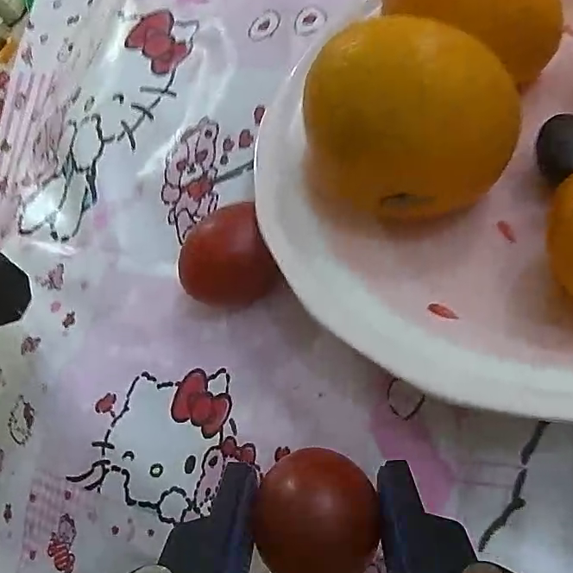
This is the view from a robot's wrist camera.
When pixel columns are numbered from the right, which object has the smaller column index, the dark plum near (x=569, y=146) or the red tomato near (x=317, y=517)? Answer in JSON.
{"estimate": "the dark plum"}
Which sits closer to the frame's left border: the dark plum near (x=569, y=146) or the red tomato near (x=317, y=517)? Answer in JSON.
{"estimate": "the red tomato"}
